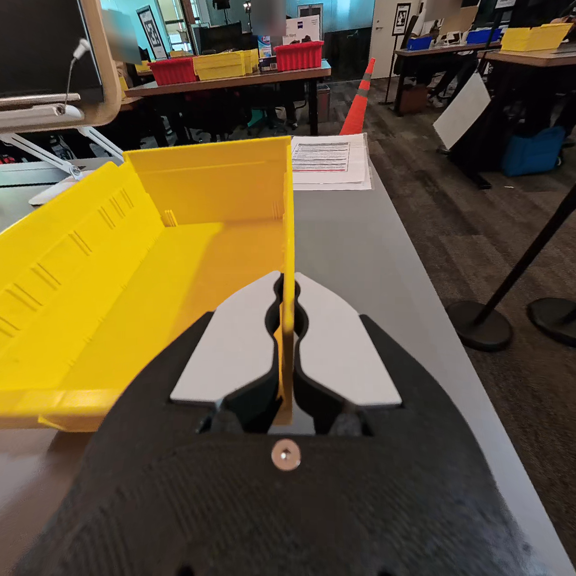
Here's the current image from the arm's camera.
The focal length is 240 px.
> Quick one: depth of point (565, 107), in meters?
1.739
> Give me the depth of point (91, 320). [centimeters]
22.6
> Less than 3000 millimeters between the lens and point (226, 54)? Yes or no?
yes
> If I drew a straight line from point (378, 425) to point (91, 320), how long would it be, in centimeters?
26.4
